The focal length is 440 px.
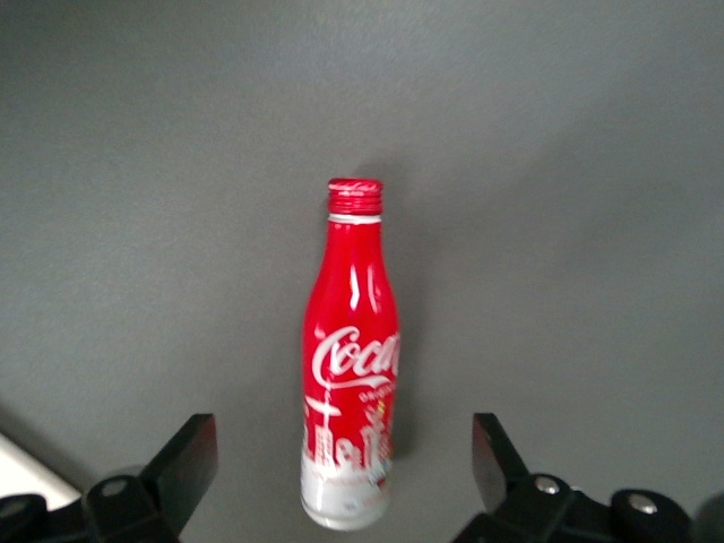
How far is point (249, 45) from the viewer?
0.730ft

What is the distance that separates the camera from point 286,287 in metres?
0.249

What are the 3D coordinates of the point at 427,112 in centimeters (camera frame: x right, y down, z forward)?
(3.2, -8.6, 23.5)

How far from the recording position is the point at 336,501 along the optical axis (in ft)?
0.696

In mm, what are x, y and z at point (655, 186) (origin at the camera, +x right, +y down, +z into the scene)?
(169, -50, 253)

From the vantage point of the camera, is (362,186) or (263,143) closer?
(362,186)

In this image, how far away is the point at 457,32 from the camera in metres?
0.228

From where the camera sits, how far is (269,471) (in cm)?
27.1

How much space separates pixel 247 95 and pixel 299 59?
33 millimetres

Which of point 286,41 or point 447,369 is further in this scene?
point 447,369

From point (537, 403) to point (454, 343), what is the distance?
70 millimetres

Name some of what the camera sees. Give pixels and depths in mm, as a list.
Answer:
- bottle [351,351]: 196 mm

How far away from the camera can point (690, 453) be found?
11.45 inches

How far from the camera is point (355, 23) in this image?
224 mm

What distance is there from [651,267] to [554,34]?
14.7 cm

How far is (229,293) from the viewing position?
248 mm

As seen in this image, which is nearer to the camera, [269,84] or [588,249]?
[269,84]

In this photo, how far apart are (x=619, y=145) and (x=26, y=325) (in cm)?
35.1
